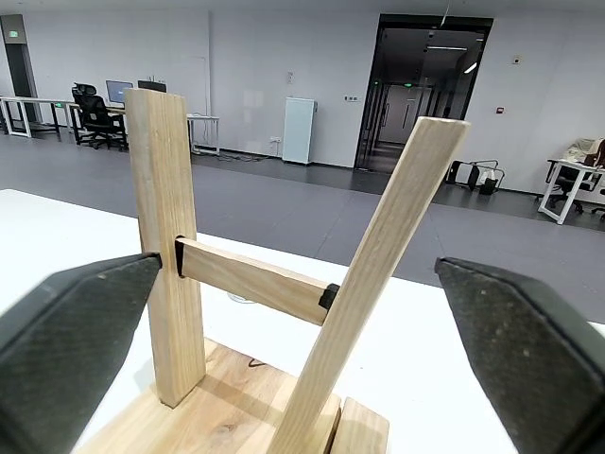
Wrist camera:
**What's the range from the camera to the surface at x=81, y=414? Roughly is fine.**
I'd estimate 0.06 m.

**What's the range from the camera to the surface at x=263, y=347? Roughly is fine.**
I'd estimate 0.30 m.

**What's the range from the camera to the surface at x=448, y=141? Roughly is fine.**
I'd estimate 0.11 m.

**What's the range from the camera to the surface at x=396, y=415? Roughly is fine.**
I'd estimate 0.24 m.

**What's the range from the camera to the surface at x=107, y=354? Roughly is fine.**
I'd estimate 0.07 m.

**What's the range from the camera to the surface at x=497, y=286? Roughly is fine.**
I'd estimate 0.07 m.

